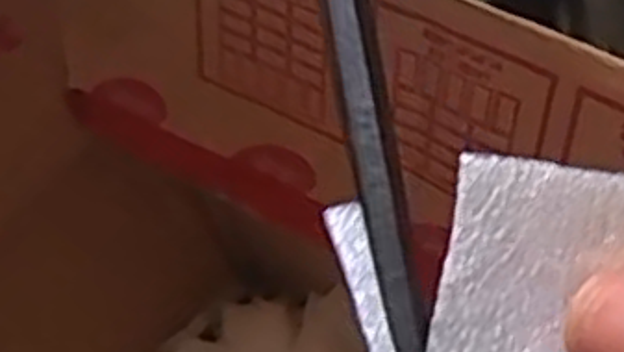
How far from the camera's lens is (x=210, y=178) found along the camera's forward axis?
0.28m

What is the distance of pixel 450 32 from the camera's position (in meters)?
0.20

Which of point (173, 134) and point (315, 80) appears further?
point (173, 134)

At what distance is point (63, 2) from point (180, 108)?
0.123 ft

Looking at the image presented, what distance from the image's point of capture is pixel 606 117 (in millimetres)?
192

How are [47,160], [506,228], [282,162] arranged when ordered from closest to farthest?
[506,228], [282,162], [47,160]

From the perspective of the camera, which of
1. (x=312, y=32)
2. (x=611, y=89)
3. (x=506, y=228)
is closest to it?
(x=506, y=228)

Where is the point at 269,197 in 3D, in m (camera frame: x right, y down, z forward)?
(-0.010, 0.005, 0.266)

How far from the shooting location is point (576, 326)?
131 millimetres

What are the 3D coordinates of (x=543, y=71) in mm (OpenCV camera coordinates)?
(43, -19, 195)

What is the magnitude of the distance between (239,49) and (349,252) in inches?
4.04

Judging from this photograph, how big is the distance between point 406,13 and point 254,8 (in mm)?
42

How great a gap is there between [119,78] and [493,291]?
0.16 metres

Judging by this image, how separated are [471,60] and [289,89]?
51 millimetres

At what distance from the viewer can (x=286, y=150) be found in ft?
0.83

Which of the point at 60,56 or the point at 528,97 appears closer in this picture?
the point at 528,97

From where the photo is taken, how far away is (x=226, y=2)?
9.30 inches

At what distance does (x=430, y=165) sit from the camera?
8.99 inches

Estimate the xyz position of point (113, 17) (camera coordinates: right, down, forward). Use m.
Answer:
(-0.047, -0.038, 0.262)

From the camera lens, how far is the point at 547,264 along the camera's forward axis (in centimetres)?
14.1

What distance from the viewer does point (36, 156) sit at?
291 mm

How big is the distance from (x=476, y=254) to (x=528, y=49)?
2.63 inches

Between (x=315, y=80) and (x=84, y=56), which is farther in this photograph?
(x=84, y=56)
